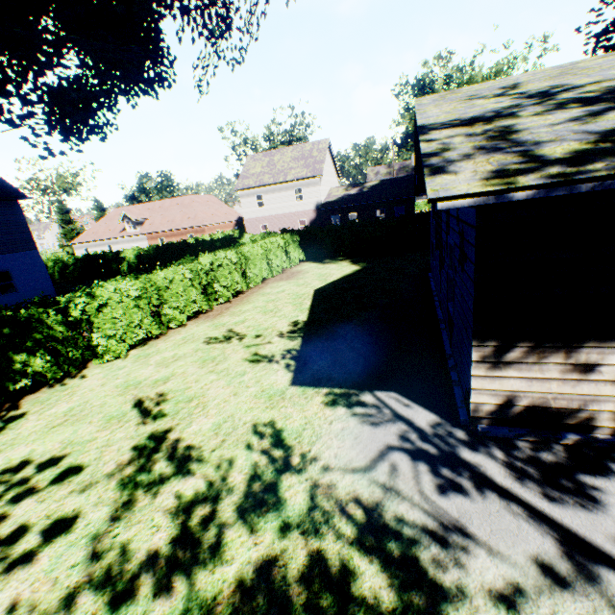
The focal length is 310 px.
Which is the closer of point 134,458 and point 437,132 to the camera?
point 437,132

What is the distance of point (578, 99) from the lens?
4184 mm

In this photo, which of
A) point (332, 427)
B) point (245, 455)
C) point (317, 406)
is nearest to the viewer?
point (245, 455)

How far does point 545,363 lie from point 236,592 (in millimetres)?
4583

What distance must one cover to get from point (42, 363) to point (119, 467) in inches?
193

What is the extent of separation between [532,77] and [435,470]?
7.96 m

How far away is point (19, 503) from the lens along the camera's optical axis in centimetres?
470

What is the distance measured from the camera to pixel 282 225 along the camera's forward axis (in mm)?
37250

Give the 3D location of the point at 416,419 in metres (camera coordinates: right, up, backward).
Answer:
(1.86, -1.91, -5.25)

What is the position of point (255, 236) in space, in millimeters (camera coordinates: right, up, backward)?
(-4074, 5495, -23922)

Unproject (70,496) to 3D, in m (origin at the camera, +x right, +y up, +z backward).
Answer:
(-3.61, -2.88, -4.69)

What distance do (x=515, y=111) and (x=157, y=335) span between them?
11574 millimetres

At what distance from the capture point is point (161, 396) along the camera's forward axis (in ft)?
23.4

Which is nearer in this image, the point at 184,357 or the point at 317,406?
the point at 317,406

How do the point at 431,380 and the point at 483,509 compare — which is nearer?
the point at 483,509

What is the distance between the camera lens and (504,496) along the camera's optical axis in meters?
3.77

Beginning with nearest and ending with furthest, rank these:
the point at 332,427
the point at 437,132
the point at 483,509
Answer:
the point at 483,509
the point at 437,132
the point at 332,427

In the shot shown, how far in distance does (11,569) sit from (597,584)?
638 cm

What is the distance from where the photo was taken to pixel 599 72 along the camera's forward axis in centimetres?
527

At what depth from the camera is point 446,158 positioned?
3480 millimetres

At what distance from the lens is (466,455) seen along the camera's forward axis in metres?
4.42

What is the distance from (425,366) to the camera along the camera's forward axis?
22.3 feet

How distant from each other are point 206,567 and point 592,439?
5.16m
